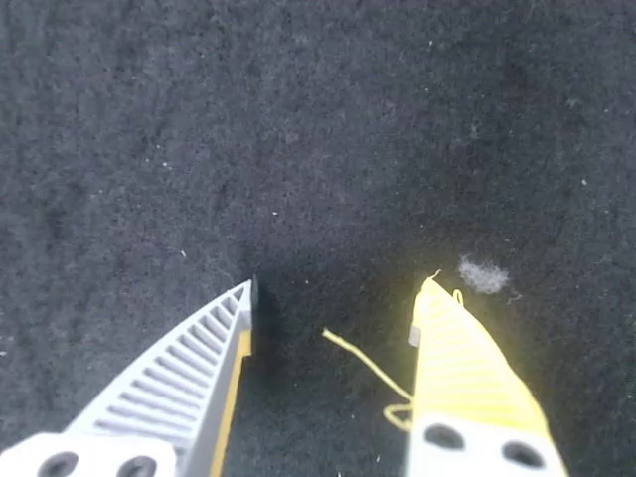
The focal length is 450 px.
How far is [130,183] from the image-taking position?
11.6 cm

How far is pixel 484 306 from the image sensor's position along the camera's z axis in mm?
124

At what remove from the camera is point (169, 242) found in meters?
0.117

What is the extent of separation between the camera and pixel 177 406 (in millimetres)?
80

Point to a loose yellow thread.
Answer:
[366, 360]

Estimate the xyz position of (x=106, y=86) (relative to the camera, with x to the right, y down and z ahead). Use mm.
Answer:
(-50, -37, 115)

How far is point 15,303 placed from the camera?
11.5cm

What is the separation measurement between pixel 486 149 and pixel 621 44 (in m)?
0.049

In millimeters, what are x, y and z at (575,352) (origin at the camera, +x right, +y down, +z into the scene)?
(75, 34, 126)

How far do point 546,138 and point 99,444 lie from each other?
125 mm

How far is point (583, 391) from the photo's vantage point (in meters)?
0.127

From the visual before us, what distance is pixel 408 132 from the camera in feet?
0.397

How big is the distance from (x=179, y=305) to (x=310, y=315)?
0.113ft

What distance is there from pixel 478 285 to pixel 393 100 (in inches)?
2.17

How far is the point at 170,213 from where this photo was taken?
11.7 centimetres
